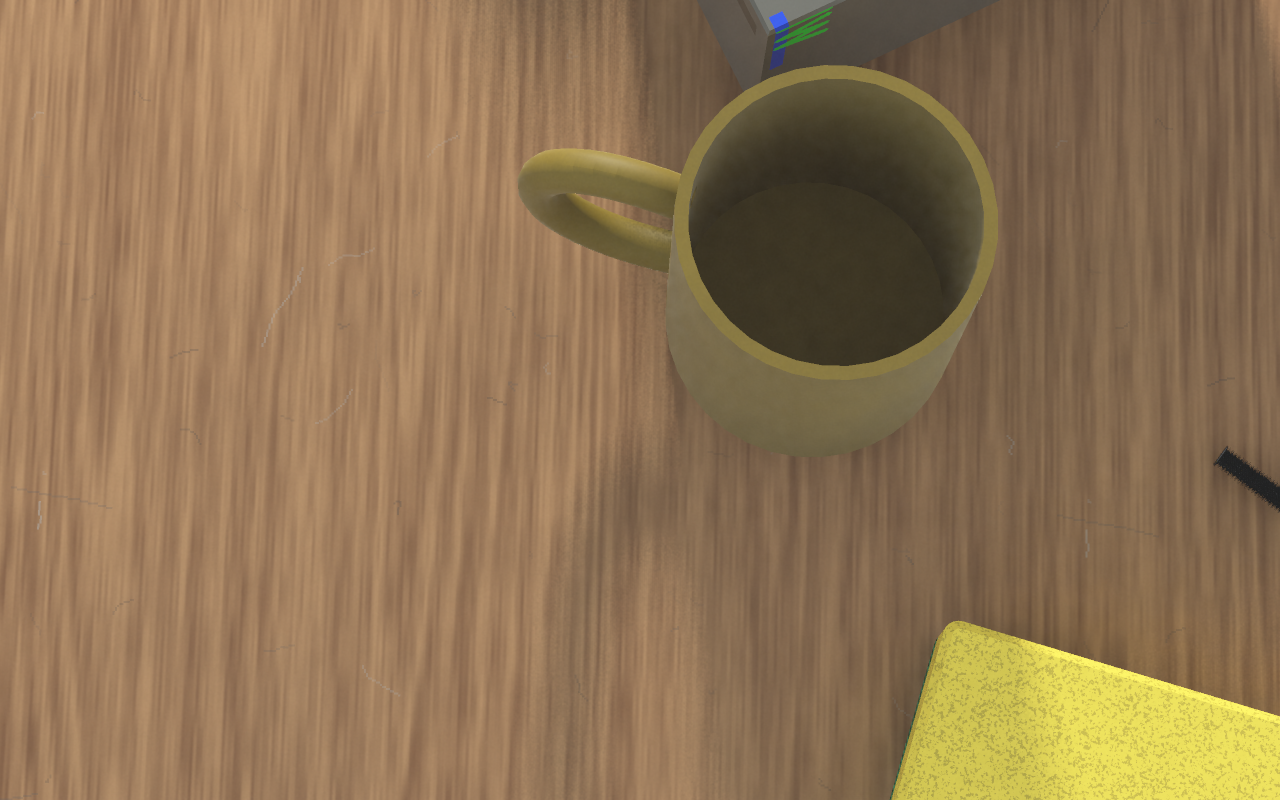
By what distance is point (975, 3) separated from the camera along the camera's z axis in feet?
2.716

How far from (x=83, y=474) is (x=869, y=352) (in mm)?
186

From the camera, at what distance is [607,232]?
0.796m

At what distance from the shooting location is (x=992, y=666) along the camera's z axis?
0.780m

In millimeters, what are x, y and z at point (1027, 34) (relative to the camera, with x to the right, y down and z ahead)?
(93, -88, 835)

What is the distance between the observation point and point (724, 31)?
2.685 ft

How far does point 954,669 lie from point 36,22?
0.269 m

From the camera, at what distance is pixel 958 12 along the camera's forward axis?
0.828m

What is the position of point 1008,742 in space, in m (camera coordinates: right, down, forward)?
(0.083, 0.077, 0.777)

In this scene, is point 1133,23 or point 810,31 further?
point 1133,23

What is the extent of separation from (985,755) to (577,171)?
16.0cm

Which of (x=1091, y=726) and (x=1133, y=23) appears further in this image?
(x=1133, y=23)

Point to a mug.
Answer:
(800, 252)

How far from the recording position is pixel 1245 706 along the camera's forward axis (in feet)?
2.562

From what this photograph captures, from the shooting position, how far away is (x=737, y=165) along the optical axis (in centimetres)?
78.4

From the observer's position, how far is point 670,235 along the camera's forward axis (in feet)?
2.617

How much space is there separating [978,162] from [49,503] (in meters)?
0.234
